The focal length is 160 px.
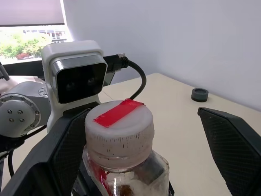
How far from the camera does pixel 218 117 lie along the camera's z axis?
0.082 m

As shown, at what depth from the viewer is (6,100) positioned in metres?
0.201

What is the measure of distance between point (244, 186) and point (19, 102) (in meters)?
0.234

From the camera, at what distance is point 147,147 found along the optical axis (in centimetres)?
8.7

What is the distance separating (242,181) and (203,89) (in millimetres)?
653

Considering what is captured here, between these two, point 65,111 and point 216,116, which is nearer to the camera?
point 216,116

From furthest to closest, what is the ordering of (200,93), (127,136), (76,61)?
(200,93)
(76,61)
(127,136)

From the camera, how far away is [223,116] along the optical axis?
7.9 cm

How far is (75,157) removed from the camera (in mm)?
73

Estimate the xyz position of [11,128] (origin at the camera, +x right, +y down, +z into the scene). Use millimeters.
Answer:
(-159, 42, 216)

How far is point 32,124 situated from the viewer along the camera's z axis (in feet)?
0.734

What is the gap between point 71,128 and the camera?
72 millimetres

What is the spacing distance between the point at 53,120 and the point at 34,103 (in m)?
0.071

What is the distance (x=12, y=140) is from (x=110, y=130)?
0.742 feet

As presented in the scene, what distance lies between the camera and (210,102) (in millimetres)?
635

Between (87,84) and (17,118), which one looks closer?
(87,84)

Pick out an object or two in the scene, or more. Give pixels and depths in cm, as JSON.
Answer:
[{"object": "whitish cap", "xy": [118, 126], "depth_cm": 8.2}]

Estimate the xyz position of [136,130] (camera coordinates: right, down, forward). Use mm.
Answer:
(4, 16, 81)
